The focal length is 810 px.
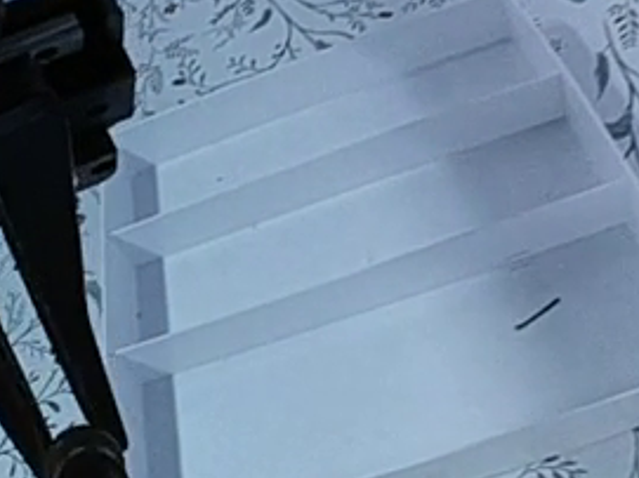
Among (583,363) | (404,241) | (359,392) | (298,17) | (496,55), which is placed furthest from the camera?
(298,17)

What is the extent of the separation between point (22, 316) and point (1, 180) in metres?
0.330

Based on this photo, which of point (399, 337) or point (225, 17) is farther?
point (225, 17)

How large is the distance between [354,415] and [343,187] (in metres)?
0.134

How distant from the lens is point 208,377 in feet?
1.281

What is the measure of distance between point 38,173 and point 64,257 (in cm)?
1.9

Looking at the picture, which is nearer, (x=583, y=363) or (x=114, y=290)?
(x=583, y=363)

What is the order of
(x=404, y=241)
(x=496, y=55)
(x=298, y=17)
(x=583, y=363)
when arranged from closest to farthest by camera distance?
(x=583, y=363)
(x=404, y=241)
(x=496, y=55)
(x=298, y=17)

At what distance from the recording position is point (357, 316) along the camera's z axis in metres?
0.388

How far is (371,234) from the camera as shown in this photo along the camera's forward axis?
418 mm

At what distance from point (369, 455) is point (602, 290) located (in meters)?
0.131

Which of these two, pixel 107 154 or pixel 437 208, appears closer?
pixel 107 154

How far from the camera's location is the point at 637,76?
43.3cm

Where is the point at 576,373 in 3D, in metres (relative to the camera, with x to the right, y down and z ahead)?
(0.113, 0.056, 0.337)

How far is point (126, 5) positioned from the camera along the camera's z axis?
0.655 meters

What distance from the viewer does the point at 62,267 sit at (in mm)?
163

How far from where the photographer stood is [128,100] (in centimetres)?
20.5

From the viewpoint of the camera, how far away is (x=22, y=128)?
160 millimetres

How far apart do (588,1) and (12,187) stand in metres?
0.426

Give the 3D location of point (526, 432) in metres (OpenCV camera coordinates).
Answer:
(0.080, 0.072, 0.294)

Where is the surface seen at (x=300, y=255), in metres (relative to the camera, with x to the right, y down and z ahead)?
(-0.010, 0.009, 0.422)

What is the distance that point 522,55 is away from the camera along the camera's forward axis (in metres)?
0.467

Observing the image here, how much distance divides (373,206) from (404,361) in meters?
0.097
